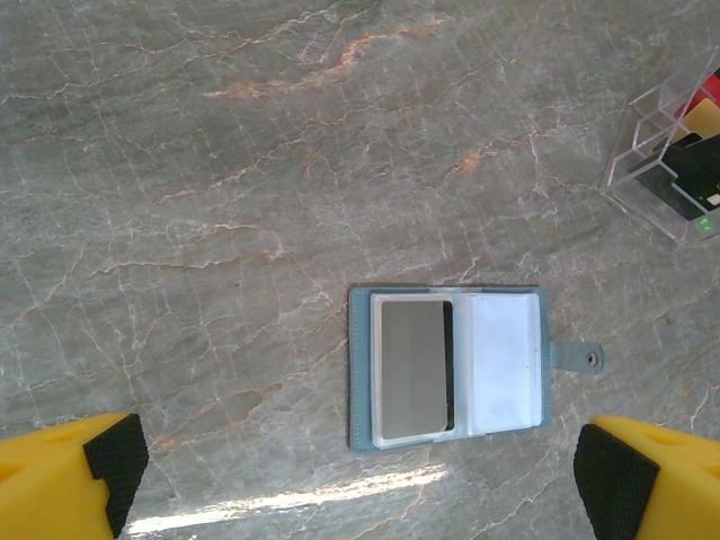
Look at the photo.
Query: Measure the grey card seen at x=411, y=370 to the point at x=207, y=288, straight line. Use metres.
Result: 0.136 metres.
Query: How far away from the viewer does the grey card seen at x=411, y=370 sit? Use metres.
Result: 0.286 metres.
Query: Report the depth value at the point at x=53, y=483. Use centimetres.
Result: 6.7 centimetres.
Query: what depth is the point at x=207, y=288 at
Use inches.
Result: 10.0 inches.
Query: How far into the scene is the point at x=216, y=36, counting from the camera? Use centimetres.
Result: 26.5 centimetres.
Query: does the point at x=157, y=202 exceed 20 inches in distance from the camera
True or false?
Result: False.
